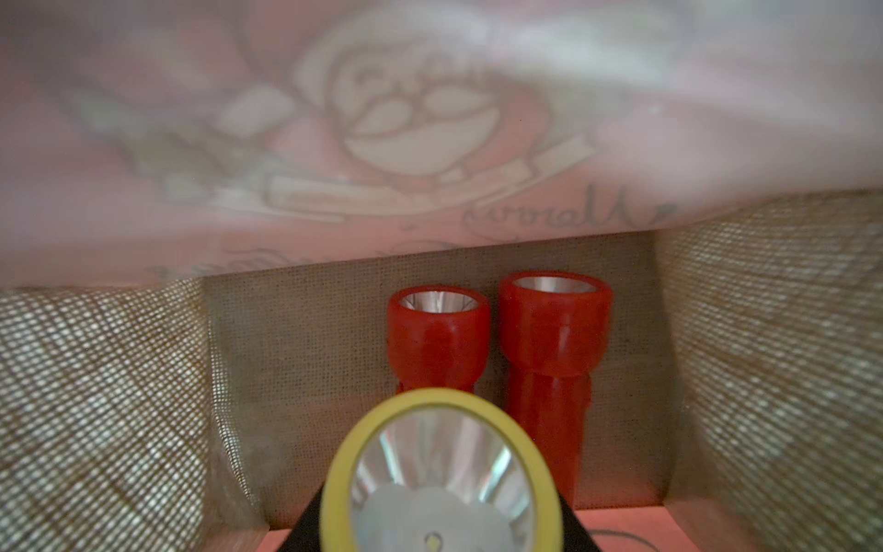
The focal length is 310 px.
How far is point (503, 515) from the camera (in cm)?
6.6
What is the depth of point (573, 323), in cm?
12.0
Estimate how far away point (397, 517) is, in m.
0.06
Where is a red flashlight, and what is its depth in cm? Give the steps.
Position in the image: (437, 317)
Edge pixels: (387, 338), (489, 338)
Apparent size = 489 - 387 = 102 px
True size ≈ 4.3 cm
Distance from the camera = focal length * true size / apparent size = 310 * 4.3 / 102 = 13.1 cm
